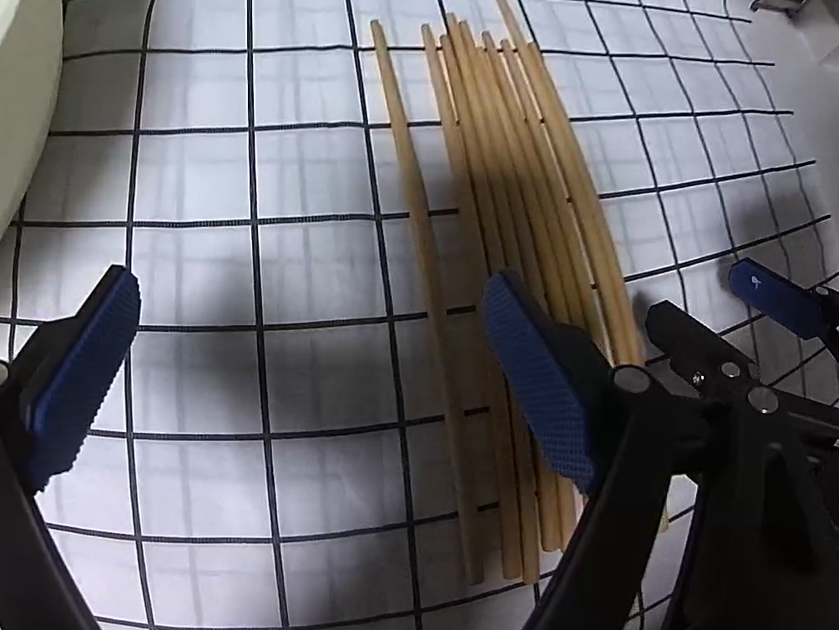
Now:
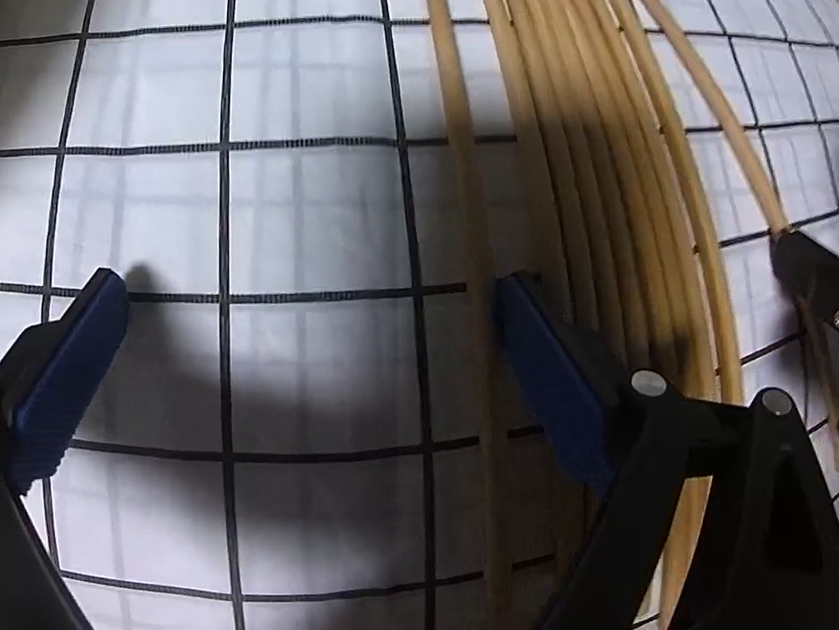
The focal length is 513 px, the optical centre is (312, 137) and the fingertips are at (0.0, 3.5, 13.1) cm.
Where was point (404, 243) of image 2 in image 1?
[381, 286]
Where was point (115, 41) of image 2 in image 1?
[163, 138]
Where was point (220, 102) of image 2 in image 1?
[249, 188]
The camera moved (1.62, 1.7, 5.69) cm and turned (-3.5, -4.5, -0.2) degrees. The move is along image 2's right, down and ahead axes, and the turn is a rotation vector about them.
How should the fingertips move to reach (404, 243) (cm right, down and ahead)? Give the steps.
In image 1: (381, 286)
Lens distortion: small
Without the rotation = (381, 286) rotated by (3.5, 4.5, 0.2) degrees = (421, 255)
Shift in x = 421 - 404 = 17 px
Pixels from centre = 421 - 312 = 109 px
Depth = (focal length * move right - pixels from centre * move ahead) / shift = (513 * 1.62 - 109 * 5.69) / 17 = (831.06 - 620.21) / 17 = 210.85 / 17 = 12.4 cm
Right of the camera = (x - centre x) * depth / focal length = (404 - 312) * 12.4 / 513 = 2.2 cm
Down from the camera = (y - centre y) * depth / focal length = (243 - 137) * 12.4 / 513 = 2.6 cm
From the fingertips = (right, down, depth) - fingertips = (2.2, 2.6, 12.4) - (0.0, 3.5, 13.1) = (2.2, -0.9, -0.7) cm
Would the fingertips close on that exact spot? maybe
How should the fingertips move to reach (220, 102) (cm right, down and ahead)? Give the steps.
In image 1: (249, 188)
Lens distortion: small
Without the rotation = (249, 188) rotated by (3.5, 4.5, 0.2) degrees = (290, 156)
Shift in x = 290 - 220 = 70 px
Pixels from centre = 290 - 312 = -22 px
Depth = (focal length * move right - pixels from centre * move ahead) / shift = (513 * 1.62 - (-22) * 5.69) / 70 = (831.06 - (-125.18)) / 70 = 956.24 / 70 = 13.7 cm
Right of the camera = (x - centre x) * depth / focal length = (220 - 312) * 13.7 / 513 = -2.5 cm
Down from the camera = (y - centre y) * depth / focal length = (102 - 137) * 13.7 / 513 = -0.9 cm
From the fingertips = (right, down, depth) - fingertips = (-2.5, -0.9, 13.7) - (0.0, 3.5, 13.1) = (-2.5, -4.4, 0.6) cm
Would the fingertips close on that exact spot? no
